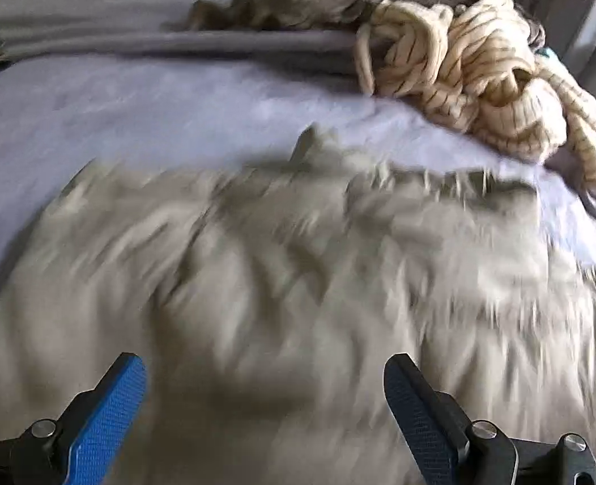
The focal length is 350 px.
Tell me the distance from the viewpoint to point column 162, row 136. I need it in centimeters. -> 31.4
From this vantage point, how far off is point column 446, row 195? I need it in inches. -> 10.8
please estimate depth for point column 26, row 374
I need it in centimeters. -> 14.1
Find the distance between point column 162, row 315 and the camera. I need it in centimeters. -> 16.5
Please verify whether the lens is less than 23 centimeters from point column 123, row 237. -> yes
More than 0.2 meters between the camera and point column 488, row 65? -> yes
